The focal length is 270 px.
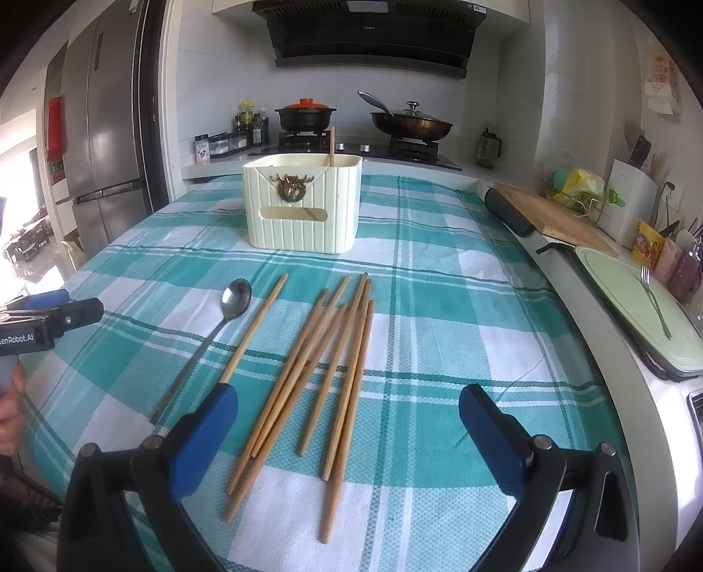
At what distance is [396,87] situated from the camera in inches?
38.08

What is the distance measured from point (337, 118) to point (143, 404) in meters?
1.384

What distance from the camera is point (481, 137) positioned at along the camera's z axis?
0.967 m

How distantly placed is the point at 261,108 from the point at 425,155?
0.908 metres

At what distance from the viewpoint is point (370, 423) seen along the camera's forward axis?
0.187 meters

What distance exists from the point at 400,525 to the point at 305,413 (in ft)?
0.357

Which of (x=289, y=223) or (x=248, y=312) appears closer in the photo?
(x=248, y=312)

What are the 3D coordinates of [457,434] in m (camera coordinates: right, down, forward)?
(0.084, 0.099, 0.178)

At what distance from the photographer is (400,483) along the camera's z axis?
150 millimetres

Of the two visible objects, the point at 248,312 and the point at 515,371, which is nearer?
the point at 515,371

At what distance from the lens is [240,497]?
13.1cm

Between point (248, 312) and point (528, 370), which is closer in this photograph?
point (528, 370)

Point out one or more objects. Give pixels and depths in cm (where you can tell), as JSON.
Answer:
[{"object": "single chopstick", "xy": [254, 328], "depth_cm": 25.3}, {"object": "stove", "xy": [352, 148], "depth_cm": 85.6}, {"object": "cream ribbed utensil holder", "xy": [303, 211], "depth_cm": 34.7}, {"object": "tall grey fridge", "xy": [106, 132]}, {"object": "teal-and-white checked cloth", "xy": [440, 308], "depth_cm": 29.6}, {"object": "metal spoon", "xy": [220, 326], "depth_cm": 25.8}]

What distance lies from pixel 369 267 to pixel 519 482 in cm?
31.9

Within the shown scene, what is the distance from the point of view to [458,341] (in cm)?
25.6

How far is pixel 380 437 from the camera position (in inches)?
7.03

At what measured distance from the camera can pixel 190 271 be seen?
13.33 inches

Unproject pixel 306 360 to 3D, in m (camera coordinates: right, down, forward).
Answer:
(-0.036, 0.048, 0.230)
